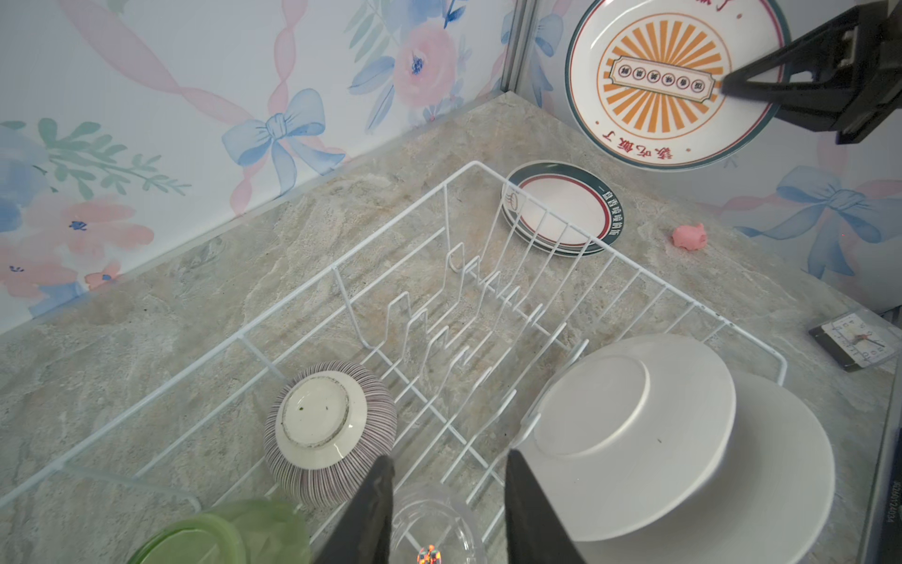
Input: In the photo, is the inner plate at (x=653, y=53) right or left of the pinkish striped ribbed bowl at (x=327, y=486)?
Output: Right.
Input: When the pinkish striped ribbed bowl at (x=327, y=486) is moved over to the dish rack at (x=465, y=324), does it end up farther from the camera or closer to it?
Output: Farther.
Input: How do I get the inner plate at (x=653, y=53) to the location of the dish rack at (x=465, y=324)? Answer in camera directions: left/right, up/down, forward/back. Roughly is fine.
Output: Left: 7 in, down: 10 in, forward: 3 in.
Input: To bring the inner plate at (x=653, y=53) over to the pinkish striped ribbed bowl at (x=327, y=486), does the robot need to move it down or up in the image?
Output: Down.
